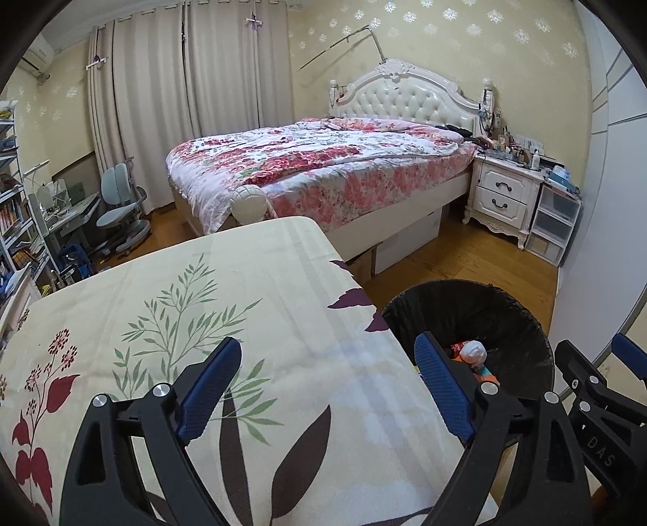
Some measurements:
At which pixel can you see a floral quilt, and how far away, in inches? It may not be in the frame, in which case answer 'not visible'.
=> <316, 162>, 29.8 inches
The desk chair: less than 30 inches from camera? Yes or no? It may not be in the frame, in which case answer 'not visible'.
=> no
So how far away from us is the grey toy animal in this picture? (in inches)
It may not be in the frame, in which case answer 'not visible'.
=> not visible
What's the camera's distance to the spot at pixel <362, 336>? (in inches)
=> 8.5 inches
